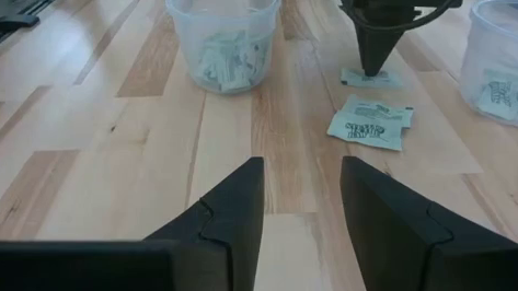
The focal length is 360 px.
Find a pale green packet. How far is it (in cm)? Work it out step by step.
Location: (354, 128)
Edge pixels: (331, 123), (400, 136)
Size in pixels = √((400 - 331)² + (136 - 123)²) = 70 px
Actual size ≈ 5.9 cm
Distance = focal length × actual size / size in pixels = 360 × 5.9 / 70 = 30.3 cm
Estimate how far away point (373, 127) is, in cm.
30.8
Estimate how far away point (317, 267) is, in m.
0.209
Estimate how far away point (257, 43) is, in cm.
31.9
